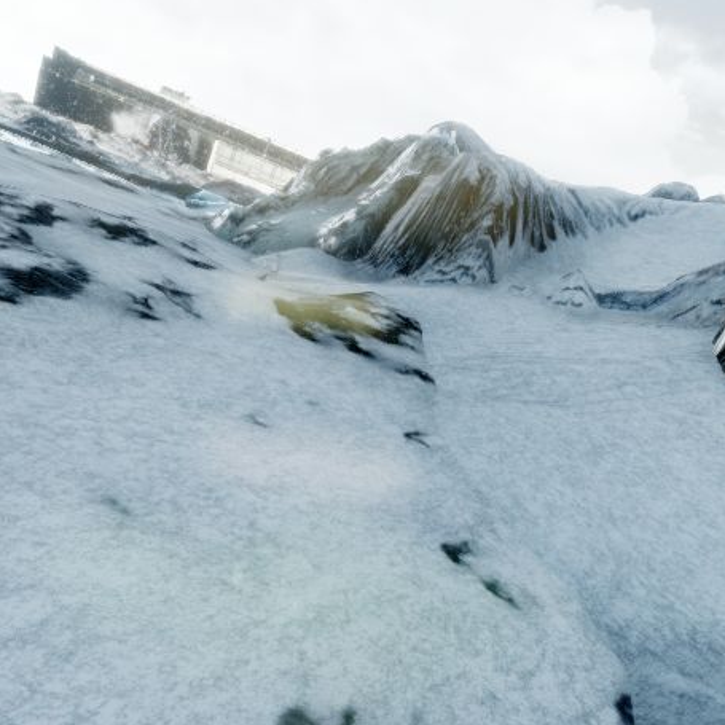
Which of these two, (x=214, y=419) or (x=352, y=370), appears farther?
(x=352, y=370)

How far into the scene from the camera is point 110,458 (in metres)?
1.99

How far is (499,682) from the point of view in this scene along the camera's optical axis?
169cm

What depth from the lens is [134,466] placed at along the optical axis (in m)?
2.02

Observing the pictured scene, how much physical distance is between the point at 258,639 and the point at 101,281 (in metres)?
3.08

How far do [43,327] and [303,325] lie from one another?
8.15ft

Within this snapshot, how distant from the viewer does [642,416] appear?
437 cm

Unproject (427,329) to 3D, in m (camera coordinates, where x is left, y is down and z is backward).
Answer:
(-0.74, -0.39, -6.17)

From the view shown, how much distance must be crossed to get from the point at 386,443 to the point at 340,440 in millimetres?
348

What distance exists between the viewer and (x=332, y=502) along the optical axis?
2.40 m

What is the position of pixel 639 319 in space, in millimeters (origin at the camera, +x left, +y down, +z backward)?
(-3573, -556, -7154)

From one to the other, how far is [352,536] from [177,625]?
0.94 m

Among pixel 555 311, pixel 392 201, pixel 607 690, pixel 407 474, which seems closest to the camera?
pixel 607 690

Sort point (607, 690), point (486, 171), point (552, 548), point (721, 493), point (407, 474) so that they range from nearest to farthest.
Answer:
1. point (607, 690)
2. point (552, 548)
3. point (407, 474)
4. point (721, 493)
5. point (486, 171)

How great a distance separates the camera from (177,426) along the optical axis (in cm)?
248

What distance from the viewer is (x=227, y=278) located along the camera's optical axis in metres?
5.58

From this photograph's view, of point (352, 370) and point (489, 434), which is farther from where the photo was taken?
point (352, 370)

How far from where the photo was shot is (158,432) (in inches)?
92.4

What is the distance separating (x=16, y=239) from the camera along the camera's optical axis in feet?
11.8

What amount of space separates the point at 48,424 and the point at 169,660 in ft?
3.99

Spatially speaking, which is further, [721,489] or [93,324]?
[721,489]

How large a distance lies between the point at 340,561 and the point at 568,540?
137 cm

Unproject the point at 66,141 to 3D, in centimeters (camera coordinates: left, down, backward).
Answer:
(1579, -1179, -2570)
